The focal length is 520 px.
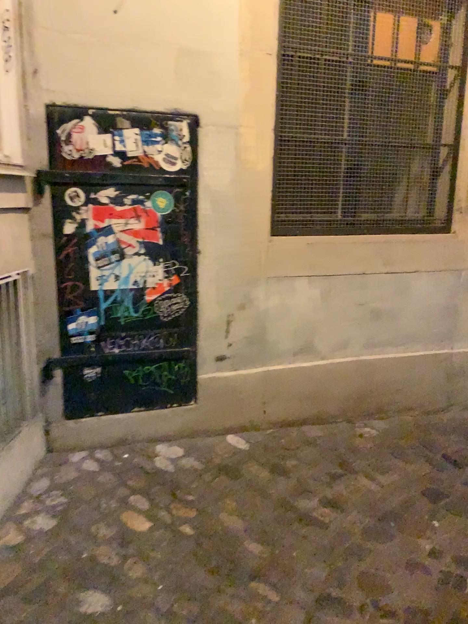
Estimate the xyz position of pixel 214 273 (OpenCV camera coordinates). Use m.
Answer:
(-0.08, -0.14, 2.29)

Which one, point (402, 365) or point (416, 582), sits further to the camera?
point (402, 365)

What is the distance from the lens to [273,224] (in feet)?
7.93

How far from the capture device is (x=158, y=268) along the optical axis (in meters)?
2.19

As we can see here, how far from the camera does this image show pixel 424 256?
8.61ft

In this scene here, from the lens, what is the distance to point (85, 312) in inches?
83.8

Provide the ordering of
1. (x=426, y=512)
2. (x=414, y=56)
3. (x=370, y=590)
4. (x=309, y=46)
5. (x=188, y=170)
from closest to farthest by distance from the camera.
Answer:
(x=370, y=590)
(x=426, y=512)
(x=188, y=170)
(x=309, y=46)
(x=414, y=56)

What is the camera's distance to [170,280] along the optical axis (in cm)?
222

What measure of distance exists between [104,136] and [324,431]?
165cm

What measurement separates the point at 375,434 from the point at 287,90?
166 centimetres

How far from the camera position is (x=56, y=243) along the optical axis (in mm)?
2045

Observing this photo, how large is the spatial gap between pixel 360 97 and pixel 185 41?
0.96 m

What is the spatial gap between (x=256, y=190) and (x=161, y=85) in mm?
575

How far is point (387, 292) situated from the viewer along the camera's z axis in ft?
8.59

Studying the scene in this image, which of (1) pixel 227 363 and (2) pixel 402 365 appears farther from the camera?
(2) pixel 402 365

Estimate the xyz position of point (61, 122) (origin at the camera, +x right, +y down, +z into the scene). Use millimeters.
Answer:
(-652, -694, 1955)

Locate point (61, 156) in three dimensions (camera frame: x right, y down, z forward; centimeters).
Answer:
(-66, -57, 198)

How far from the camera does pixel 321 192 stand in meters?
2.52

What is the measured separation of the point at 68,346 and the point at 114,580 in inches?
37.0

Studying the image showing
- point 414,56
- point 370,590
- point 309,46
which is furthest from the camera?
point 414,56

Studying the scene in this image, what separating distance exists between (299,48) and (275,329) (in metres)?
1.26

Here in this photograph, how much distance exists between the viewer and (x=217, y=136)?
217cm

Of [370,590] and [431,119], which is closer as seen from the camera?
[370,590]
